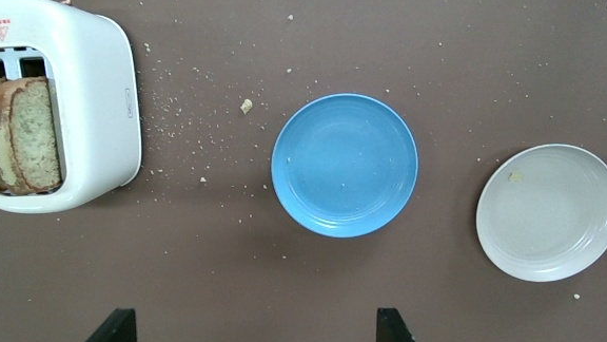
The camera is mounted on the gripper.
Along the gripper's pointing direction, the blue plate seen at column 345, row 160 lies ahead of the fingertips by 40.8 centimetres.
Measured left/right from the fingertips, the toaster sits 26.1 centimetres to the left.
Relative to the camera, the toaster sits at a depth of 39.7 centimetres.
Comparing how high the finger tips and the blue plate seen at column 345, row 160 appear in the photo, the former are lower.
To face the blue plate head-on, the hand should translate 9.5 centimetres to the right and 2.9 centimetres up.
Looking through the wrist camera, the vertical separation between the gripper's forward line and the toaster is 16.5 centimetres up.
